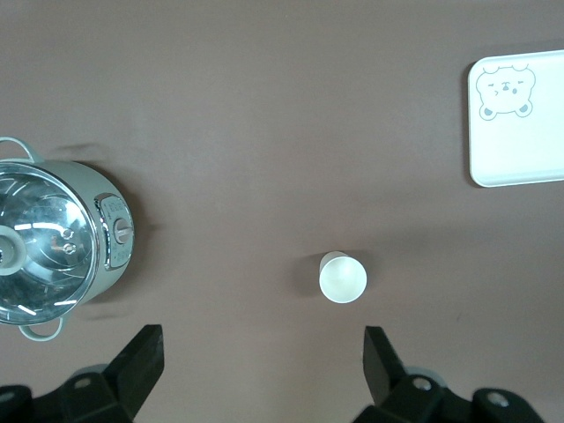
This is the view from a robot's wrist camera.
Input: Report the depth value at pixel (455, 407). No need to be exact. Reply in plain English.
Output: By my estimate, pixel (455, 407) is 10cm from the camera.
Input: Report the depth value at pixel (449, 368). No need to be exact. Reply in plain English.
Output: By my estimate, pixel (449, 368) is 66cm from the camera.
Input: Report the depth value at pixel (101, 14). No need to be exact. Reply in plain English.
Output: By my estimate, pixel (101, 14) is 58cm from the camera.
Input: Report the depth value at pixel (317, 367). No need to be exact. Reply in plain English.
Output: By my estimate, pixel (317, 367) is 66cm from the camera.
Input: Report the depth value at pixel (380, 62). No need to be exact. Reply in plain English.
Output: By my estimate, pixel (380, 62) is 59cm from the camera.
Input: Report the depth value at pixel (470, 236). No need to be exact. Reply in plain English.
Output: By my estimate, pixel (470, 236) is 63cm from the camera.
